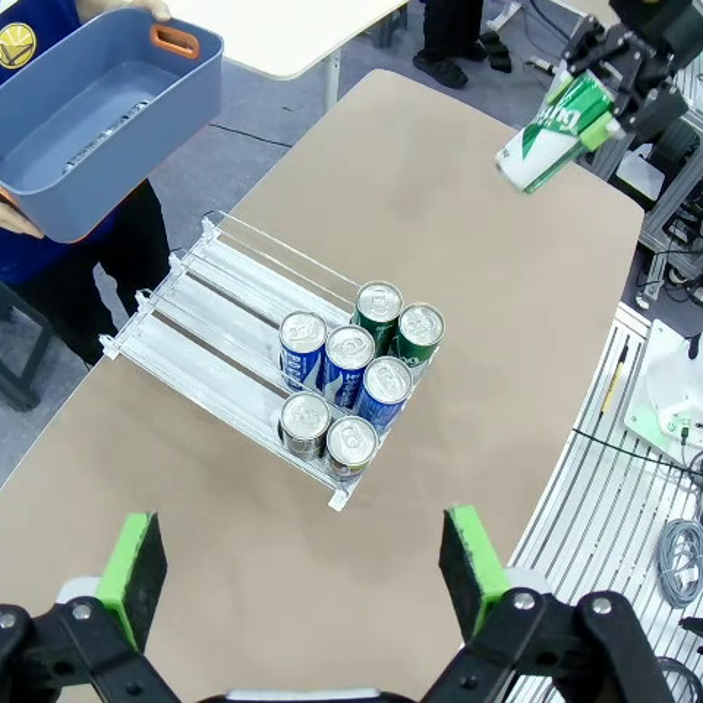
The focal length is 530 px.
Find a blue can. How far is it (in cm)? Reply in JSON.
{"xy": [349, 347], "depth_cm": 54.8}
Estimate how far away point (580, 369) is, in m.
0.697
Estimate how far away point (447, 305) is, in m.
0.731
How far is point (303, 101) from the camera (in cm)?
217.7
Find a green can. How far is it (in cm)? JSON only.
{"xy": [378, 296], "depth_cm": 57.3}
